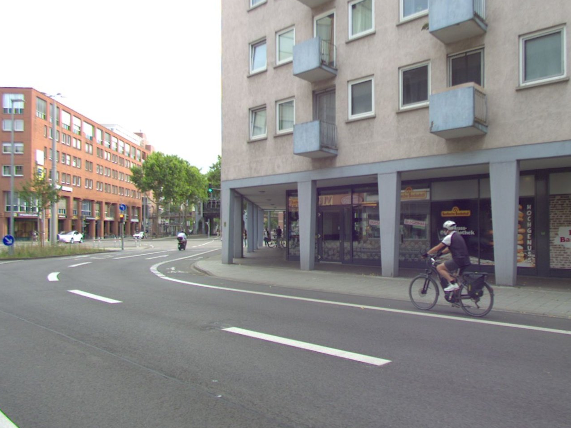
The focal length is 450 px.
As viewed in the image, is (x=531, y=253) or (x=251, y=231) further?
(x=251, y=231)

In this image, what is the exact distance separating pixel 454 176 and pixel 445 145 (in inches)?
127

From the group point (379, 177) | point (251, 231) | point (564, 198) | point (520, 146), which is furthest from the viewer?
point (251, 231)

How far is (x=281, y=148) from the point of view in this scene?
715 inches

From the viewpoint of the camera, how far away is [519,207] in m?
11.6

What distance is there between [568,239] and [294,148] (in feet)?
33.2

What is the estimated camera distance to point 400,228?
14.4 meters

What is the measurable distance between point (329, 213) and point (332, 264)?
15.2 feet

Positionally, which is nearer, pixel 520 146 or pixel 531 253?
pixel 520 146

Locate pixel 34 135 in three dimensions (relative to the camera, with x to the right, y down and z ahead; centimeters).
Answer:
(-3693, -1136, 7137)

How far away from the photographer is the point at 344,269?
56.2ft

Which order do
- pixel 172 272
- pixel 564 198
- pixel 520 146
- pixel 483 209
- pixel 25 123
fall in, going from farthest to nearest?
pixel 25 123 → pixel 172 272 → pixel 483 209 → pixel 564 198 → pixel 520 146

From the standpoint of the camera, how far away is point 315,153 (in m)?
16.1

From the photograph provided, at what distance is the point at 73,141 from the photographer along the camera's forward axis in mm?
83871

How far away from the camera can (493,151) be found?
12.0 m

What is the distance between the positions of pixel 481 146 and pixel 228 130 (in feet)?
39.1

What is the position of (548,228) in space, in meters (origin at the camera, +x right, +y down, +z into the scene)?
(8.42, 0.44, 13.53)

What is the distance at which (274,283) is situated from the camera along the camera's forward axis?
46.4ft

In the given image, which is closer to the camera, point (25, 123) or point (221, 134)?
point (221, 134)

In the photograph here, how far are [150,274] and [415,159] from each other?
1035cm

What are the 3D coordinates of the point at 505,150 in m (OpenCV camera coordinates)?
(6.03, -1.70, 11.72)

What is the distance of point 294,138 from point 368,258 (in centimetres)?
594

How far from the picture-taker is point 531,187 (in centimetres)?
1389
